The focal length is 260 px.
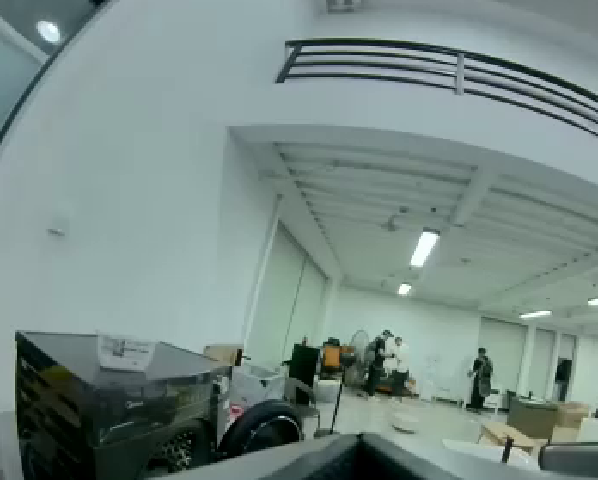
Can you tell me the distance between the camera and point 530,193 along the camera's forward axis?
185.4 cm

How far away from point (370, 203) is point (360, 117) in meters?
1.498

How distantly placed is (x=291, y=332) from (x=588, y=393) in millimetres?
7533

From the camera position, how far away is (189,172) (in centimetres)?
178.3

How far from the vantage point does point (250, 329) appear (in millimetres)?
2627

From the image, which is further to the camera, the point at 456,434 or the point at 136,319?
the point at 456,434

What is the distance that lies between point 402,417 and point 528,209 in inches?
131.34

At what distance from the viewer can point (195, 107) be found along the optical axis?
1721mm

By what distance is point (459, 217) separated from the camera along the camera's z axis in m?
2.363

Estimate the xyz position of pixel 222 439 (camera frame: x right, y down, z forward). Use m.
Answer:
(-0.327, 0.718, 0.790)

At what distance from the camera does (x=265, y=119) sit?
2002mm

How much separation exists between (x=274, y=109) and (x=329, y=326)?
4.826 metres

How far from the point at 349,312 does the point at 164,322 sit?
4690 mm

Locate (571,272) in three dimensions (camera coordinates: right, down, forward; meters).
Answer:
(3.669, 0.196, 2.359)

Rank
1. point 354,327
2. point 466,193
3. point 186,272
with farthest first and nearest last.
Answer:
point 354,327
point 466,193
point 186,272

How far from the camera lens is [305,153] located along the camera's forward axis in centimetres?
264.7

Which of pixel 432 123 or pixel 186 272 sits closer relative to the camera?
pixel 432 123

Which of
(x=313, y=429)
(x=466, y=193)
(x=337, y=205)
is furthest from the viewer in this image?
(x=337, y=205)

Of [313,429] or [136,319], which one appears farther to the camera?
[313,429]

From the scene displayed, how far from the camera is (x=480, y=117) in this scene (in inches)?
59.77

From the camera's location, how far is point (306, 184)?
3.178 meters

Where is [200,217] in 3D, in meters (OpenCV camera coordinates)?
(-0.715, -0.177, 1.931)

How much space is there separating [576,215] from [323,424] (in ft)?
12.606
